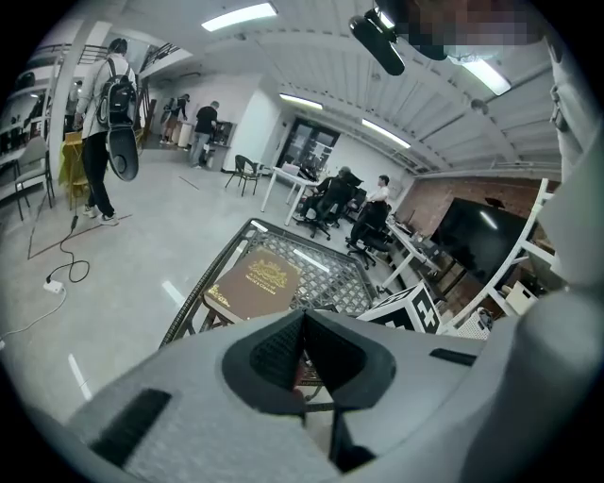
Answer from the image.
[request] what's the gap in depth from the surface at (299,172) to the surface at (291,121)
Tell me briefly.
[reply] Around 6.3 feet, I think.
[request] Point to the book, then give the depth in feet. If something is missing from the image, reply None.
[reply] (255,283), 1.0 feet
